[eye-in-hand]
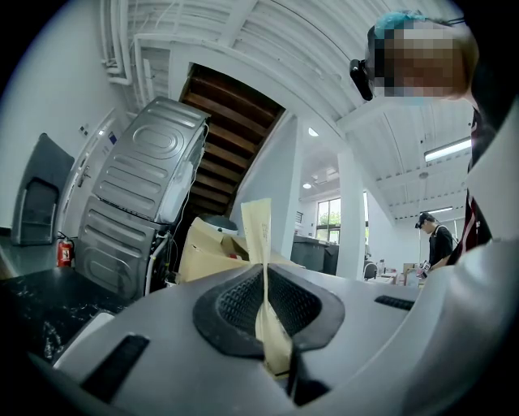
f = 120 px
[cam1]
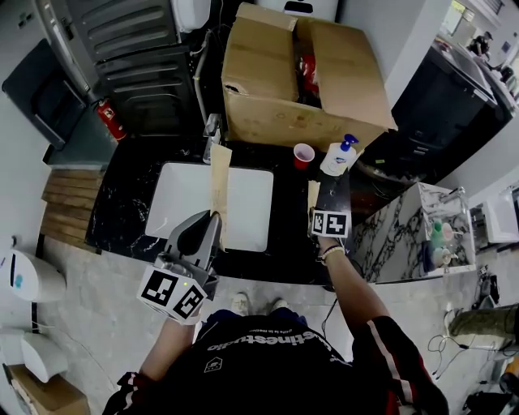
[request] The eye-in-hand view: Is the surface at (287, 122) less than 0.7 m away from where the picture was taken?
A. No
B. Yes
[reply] A
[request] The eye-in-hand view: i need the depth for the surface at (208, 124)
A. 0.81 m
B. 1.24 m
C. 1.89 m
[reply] A
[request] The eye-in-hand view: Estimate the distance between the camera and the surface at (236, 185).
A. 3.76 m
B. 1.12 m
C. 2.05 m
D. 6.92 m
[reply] C
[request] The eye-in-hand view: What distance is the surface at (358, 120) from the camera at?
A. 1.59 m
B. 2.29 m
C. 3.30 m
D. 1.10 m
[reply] D
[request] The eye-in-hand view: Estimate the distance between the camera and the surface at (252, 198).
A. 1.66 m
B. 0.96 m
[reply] A
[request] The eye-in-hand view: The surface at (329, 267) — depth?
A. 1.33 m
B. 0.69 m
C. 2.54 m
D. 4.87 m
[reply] A
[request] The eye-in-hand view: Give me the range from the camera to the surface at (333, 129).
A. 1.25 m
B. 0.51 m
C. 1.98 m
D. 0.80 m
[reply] A
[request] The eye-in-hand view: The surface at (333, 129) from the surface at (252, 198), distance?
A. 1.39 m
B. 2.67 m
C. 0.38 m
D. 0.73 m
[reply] A
